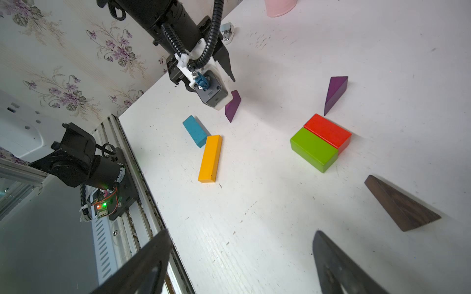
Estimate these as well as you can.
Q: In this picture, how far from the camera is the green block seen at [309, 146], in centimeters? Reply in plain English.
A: In this image, the depth of the green block seen at [309, 146] is roughly 24.3 cm.
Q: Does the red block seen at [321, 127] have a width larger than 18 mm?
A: Yes.
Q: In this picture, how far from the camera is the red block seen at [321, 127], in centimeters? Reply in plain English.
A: The red block seen at [321, 127] has a depth from the camera of 25.0 cm.
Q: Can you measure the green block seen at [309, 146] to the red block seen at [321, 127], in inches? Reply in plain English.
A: As the crow flies, the green block seen at [309, 146] to the red block seen at [321, 127] is 1.4 in.
